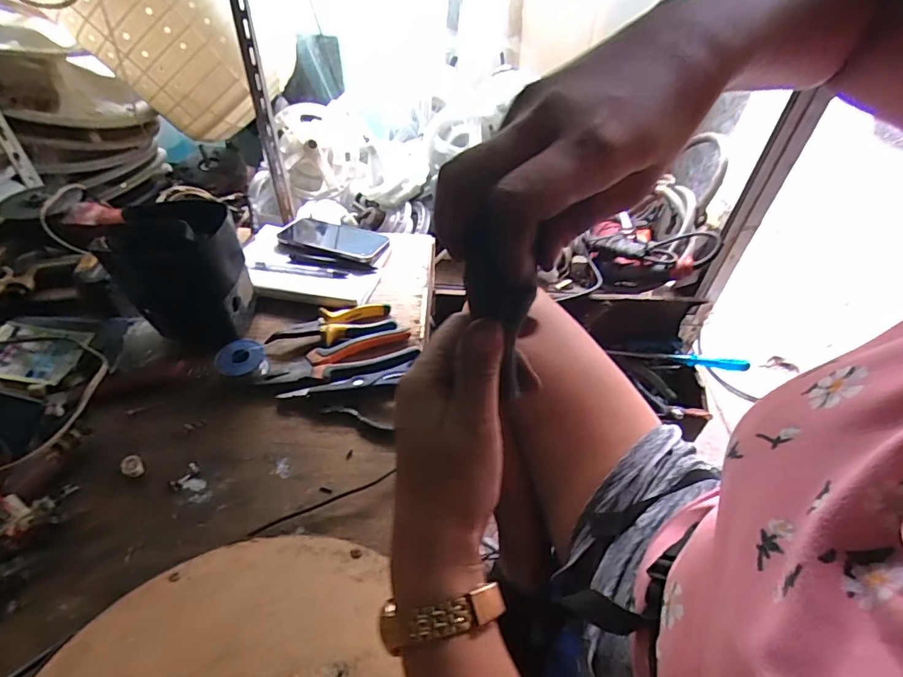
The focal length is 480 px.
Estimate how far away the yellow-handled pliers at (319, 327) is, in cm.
61.2
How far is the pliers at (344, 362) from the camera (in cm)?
57.9
